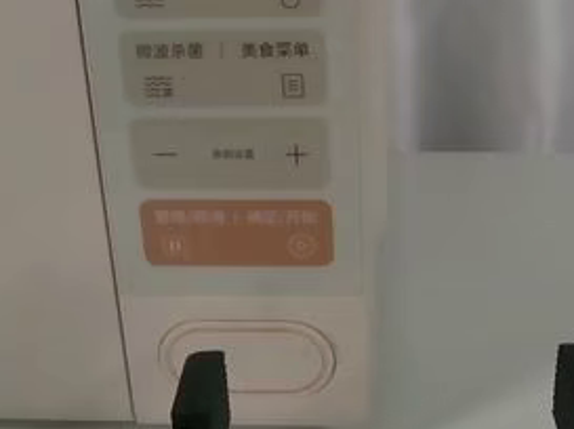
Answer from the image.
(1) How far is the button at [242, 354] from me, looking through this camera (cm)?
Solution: 27.1
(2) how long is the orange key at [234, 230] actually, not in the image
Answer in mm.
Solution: 59
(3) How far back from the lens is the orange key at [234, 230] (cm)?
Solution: 25.4
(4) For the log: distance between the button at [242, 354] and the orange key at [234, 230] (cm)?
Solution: 4.6
